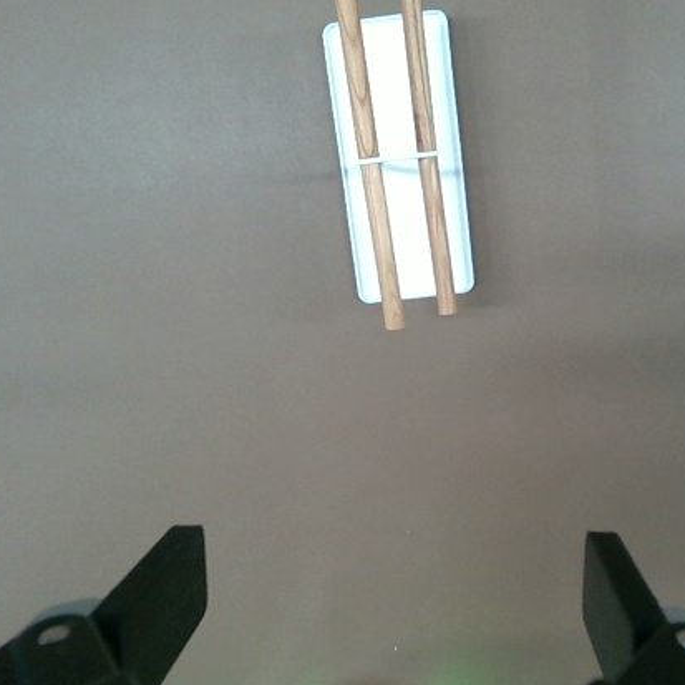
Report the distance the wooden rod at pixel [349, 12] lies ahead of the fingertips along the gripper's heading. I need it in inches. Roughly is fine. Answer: To be level with the wooden rod at pixel [349, 12], the gripper must still advance 11 inches.
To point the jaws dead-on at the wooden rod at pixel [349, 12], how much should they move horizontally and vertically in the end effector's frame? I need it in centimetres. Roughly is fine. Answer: In the gripper frame, pointing the fingers straight at the wooden rod at pixel [349, 12] calls for a shift of 5 centimetres left and 25 centimetres up.
